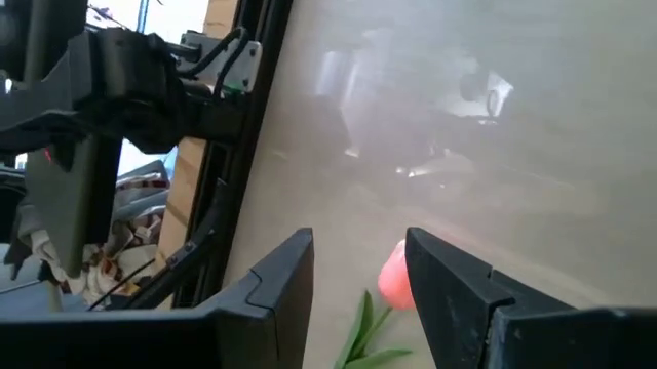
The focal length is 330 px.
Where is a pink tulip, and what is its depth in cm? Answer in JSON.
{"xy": [393, 277], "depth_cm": 21.4}
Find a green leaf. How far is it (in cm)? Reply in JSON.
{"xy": [361, 324], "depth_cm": 25.1}
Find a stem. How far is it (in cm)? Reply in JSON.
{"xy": [359, 349], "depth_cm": 25.4}
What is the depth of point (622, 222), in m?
0.161
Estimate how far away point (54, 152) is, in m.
0.633
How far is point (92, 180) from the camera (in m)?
0.596
